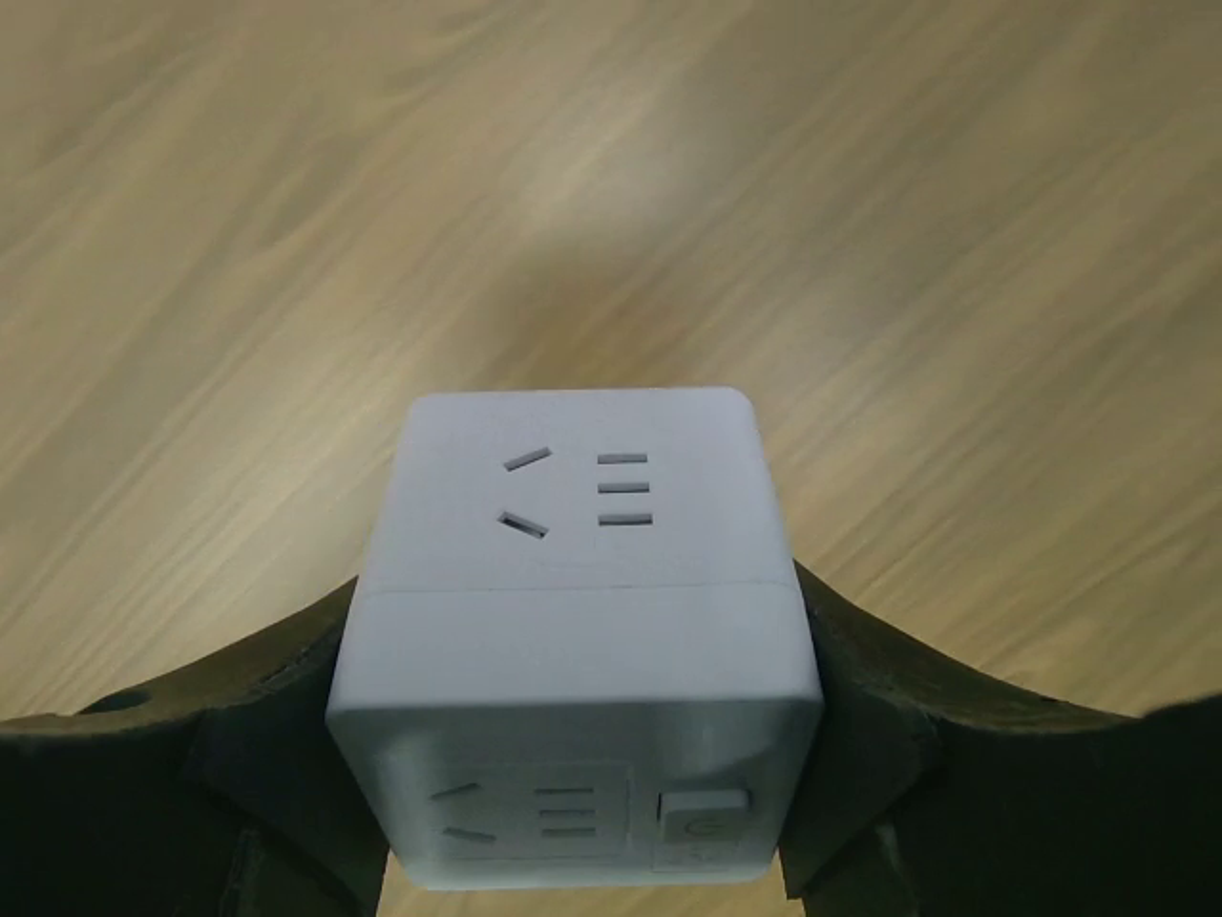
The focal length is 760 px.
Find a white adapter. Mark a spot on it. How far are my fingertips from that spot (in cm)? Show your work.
Where the fingertips would meet: at (588, 561), depth: about 14.9 cm
White adapter: at (579, 702), depth: about 8.5 cm
Forward = object depth - fingertip depth = 8.5 - 14.9 = -6.4 cm
Right of the fingertips: about 0.1 cm
Down from the fingertips: about 0.8 cm
Distance = sqrt(forward^2 + right^2 + down^2) = sqrt((-6.4)^2 + 0.1^2 + 0.8^2) = 6.5 cm
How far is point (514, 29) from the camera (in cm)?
21.4
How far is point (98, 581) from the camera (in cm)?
24.7
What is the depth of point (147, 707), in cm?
7.2
